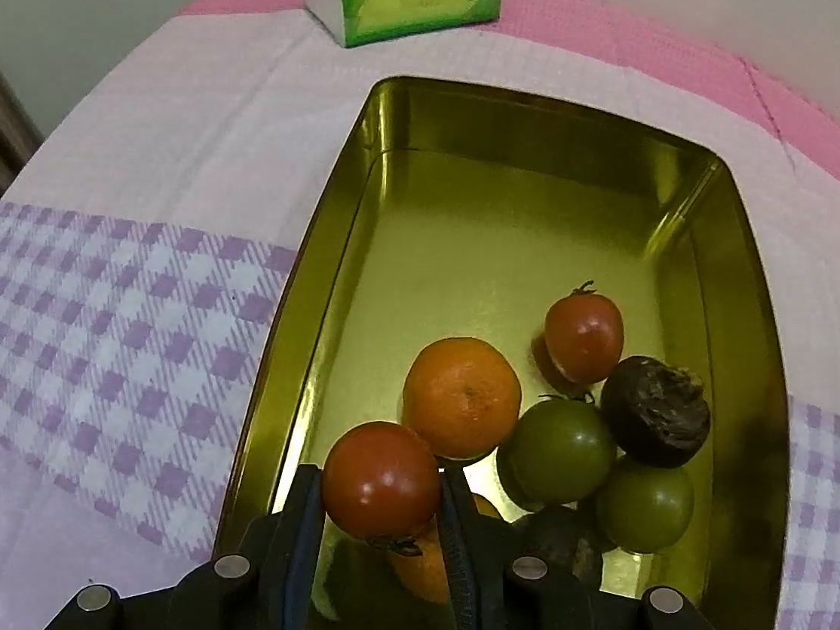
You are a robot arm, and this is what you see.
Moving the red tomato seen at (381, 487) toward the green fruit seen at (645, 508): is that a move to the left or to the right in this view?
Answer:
Right
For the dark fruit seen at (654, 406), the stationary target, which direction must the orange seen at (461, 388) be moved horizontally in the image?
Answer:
Right
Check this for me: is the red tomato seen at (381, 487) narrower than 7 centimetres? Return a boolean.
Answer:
True
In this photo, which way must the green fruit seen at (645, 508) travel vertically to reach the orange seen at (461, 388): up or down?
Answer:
Up
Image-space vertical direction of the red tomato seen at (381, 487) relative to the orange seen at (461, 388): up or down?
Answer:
Down
